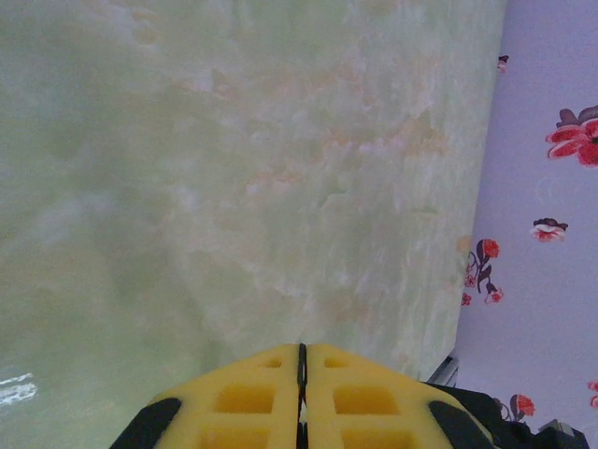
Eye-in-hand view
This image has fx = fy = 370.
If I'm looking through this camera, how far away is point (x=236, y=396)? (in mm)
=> 71 millimetres
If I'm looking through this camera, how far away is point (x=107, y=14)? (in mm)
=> 95 millimetres
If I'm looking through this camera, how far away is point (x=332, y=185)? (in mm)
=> 199 millimetres
